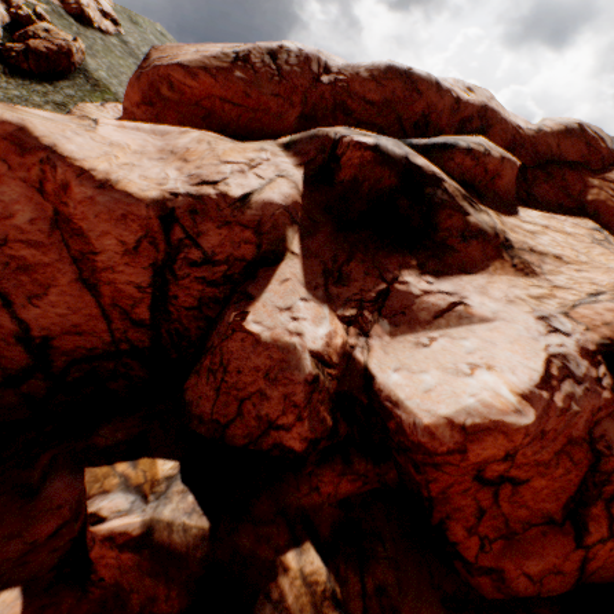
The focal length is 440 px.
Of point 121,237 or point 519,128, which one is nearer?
point 121,237

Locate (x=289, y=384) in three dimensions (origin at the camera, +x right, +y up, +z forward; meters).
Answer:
(-0.45, -2.23, 13.32)

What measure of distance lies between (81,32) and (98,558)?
73.5 m

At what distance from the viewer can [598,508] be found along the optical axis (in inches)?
507

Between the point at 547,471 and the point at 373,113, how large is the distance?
1874 cm

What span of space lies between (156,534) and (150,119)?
888 inches

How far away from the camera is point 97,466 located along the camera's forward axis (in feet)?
42.5

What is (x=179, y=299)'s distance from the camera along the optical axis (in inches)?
647

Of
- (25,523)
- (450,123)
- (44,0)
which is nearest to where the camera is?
(25,523)

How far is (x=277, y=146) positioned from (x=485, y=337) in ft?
43.3

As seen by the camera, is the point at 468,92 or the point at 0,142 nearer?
the point at 0,142

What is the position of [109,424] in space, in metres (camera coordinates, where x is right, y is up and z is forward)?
(-6.47, -3.81, 15.43)

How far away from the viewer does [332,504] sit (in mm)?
13518

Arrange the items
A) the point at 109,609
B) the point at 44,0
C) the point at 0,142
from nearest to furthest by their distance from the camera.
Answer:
1. the point at 109,609
2. the point at 0,142
3. the point at 44,0

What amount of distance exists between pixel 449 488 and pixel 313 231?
33.8 feet

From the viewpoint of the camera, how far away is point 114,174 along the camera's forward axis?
51.7 ft

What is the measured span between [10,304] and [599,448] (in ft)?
64.8

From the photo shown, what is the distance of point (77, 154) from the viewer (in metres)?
15.6

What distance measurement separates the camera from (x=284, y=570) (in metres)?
11.7

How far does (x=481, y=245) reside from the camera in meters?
18.0

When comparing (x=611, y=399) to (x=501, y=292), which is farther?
(x=501, y=292)

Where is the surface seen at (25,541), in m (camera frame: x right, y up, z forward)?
(-7.33, -6.09, 12.65)

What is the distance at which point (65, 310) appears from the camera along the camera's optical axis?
16603mm
